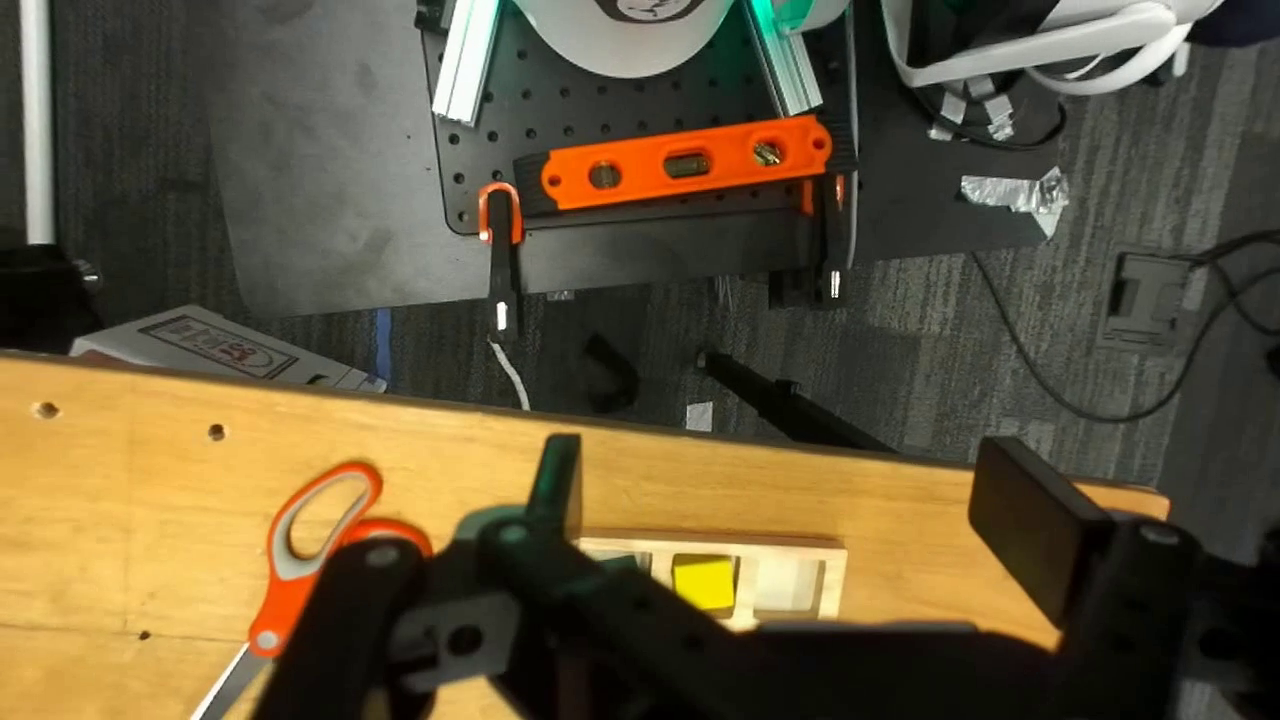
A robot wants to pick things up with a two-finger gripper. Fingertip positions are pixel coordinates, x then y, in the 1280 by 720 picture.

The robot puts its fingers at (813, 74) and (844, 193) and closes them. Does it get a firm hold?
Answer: No

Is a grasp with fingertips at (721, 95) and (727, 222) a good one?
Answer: Yes

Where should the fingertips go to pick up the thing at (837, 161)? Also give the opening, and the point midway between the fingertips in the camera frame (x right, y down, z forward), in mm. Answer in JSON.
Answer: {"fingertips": [[664, 120], [683, 211]], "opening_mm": 62, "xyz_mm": [21, -135, 502]}

